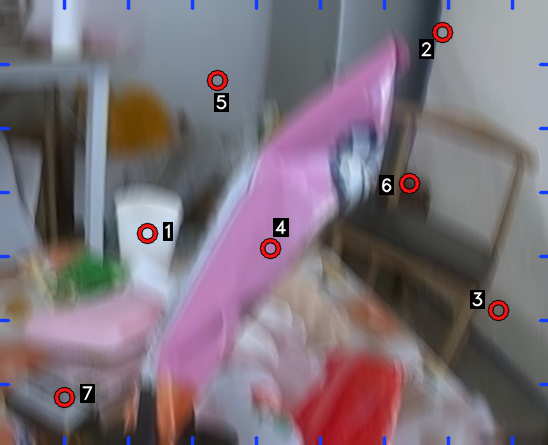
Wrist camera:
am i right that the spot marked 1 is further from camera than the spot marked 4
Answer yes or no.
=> Yes.
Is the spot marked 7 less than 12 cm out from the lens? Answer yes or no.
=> No.
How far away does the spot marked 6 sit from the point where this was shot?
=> 142.2 cm.
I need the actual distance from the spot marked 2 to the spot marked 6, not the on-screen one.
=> 77.1 cm.
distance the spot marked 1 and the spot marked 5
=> 181.1 cm.
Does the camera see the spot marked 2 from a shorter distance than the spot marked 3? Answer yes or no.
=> No.
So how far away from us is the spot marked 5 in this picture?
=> 209.2 cm.
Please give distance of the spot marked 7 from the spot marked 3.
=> 146.5 cm.
